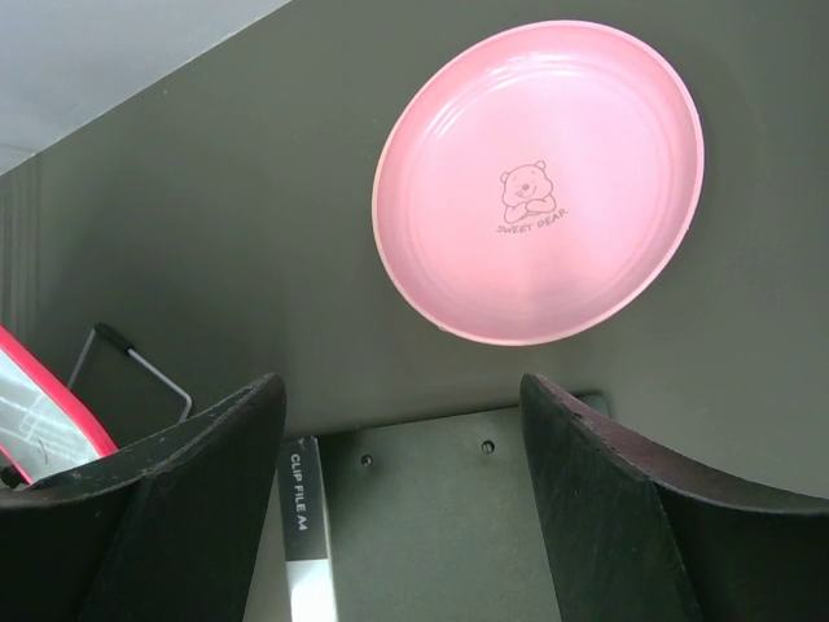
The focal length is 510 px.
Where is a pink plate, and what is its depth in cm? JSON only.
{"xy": [539, 178], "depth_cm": 31.7}
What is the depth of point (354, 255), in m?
0.38
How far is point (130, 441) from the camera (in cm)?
45.5
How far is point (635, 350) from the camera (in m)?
0.29
